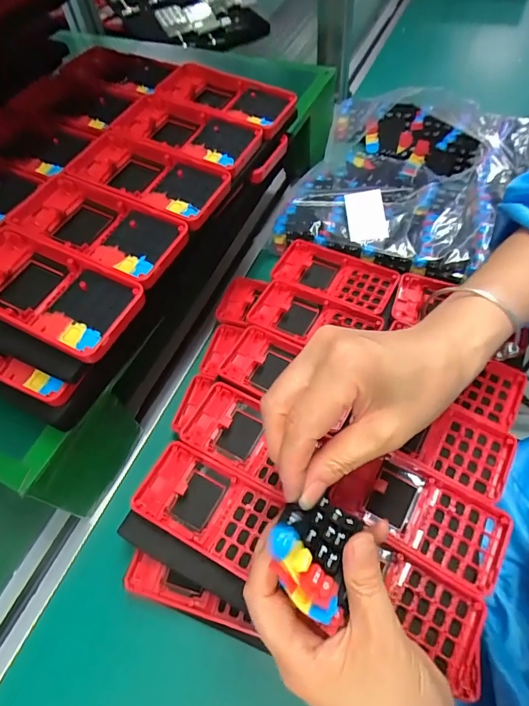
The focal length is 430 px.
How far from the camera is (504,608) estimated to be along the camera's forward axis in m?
0.344

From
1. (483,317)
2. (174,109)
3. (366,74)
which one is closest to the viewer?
(483,317)

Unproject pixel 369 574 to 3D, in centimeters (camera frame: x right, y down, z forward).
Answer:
(5.2, 10.9, 21.0)

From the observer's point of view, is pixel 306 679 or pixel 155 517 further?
pixel 155 517

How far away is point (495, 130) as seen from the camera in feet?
1.916

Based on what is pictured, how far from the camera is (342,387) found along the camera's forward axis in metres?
0.213

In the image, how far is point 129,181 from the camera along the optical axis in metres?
0.368

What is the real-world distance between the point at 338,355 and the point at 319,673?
15.4cm

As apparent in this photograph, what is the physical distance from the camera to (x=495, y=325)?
0.864ft

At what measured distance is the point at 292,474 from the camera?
0.222 metres

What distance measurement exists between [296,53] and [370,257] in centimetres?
77.1

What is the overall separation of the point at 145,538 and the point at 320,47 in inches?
27.28

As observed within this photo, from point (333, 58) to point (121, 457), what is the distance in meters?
0.625

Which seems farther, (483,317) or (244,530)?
(244,530)

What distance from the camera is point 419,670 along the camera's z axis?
0.205 meters

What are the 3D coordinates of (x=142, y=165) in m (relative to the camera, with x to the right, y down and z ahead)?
(-0.105, -0.162, 0.367)

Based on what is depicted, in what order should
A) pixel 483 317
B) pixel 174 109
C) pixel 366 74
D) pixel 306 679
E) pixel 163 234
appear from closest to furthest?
1. pixel 306 679
2. pixel 483 317
3. pixel 163 234
4. pixel 174 109
5. pixel 366 74

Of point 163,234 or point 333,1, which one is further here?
point 333,1

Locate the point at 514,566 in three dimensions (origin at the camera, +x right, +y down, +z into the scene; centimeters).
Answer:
(21.2, 18.1, 36.1)

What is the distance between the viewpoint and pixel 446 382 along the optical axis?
9.21 inches

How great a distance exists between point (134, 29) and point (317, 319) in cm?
95.2

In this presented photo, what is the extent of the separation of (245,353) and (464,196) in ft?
1.128

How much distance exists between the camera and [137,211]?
1.054 feet
